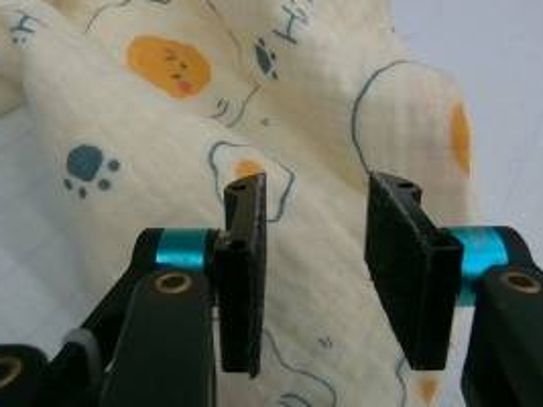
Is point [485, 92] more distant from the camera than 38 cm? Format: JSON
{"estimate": false}

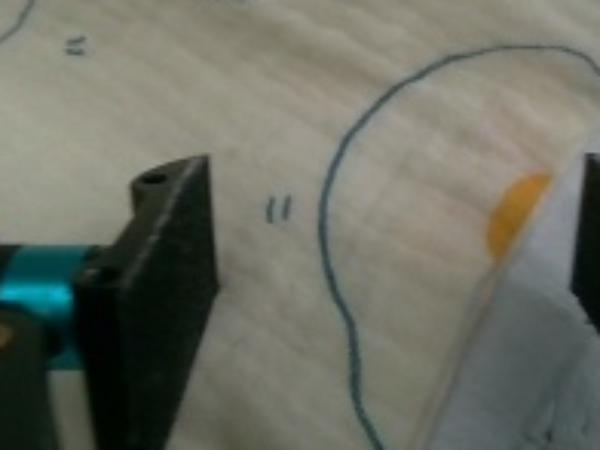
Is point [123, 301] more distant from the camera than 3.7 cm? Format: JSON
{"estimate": true}

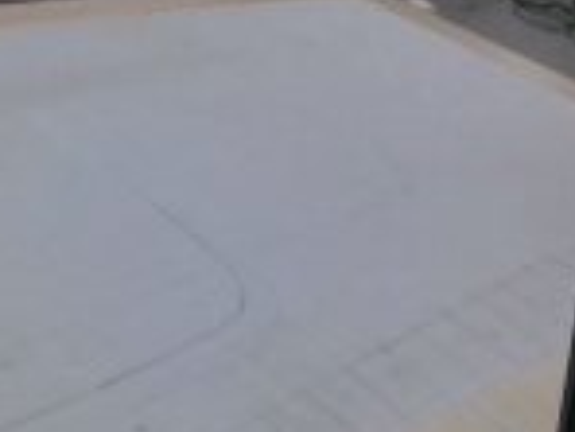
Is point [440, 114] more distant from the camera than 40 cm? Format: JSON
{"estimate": true}

